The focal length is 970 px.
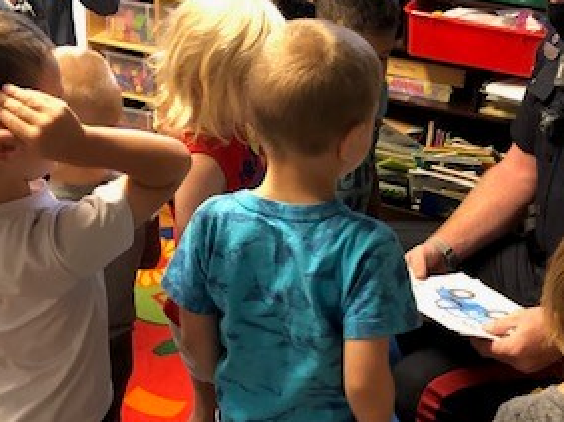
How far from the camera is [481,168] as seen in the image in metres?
3.21

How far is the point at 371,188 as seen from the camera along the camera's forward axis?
2111 millimetres

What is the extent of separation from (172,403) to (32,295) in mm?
1276

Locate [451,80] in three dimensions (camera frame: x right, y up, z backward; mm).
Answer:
(567, 434, -3263)

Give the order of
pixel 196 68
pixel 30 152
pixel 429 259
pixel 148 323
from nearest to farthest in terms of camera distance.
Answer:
pixel 30 152 < pixel 196 68 < pixel 429 259 < pixel 148 323

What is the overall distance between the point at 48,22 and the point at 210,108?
1.03m

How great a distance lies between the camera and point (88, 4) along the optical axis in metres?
2.61

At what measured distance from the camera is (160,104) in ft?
5.69

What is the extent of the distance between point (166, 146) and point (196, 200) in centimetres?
43

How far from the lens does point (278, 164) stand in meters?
1.33

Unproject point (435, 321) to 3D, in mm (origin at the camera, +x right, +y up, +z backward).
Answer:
(295, -213, -1852)

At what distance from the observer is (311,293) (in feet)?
4.32

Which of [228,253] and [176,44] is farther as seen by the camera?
[176,44]

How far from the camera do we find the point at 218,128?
5.53 feet

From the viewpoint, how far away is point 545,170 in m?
2.00

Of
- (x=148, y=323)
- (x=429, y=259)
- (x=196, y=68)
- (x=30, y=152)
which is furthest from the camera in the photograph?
(x=148, y=323)

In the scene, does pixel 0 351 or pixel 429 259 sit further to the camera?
pixel 429 259

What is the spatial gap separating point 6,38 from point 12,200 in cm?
21

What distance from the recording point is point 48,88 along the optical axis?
1265 mm

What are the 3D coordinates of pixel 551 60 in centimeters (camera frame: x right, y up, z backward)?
(56, 31, -202)

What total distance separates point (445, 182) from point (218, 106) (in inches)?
66.0

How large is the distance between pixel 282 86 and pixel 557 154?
2.88 ft

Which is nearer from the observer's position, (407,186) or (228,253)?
(228,253)
